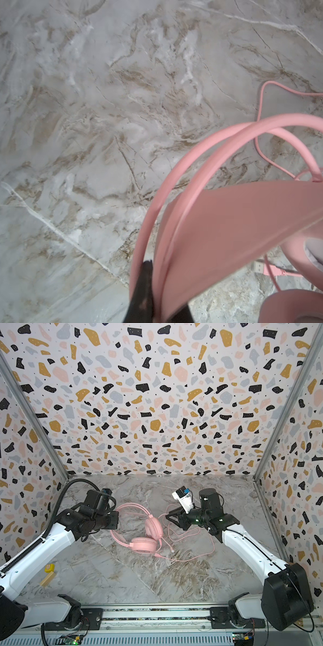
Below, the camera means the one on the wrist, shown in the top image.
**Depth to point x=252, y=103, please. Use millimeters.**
327 millimeters.

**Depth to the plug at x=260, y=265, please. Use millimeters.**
270 millimeters.

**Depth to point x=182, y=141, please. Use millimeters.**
303 millimeters.

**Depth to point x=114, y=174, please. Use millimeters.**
284 millimeters.

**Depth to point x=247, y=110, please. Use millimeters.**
324 millimeters.

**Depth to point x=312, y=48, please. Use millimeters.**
361 millimeters.

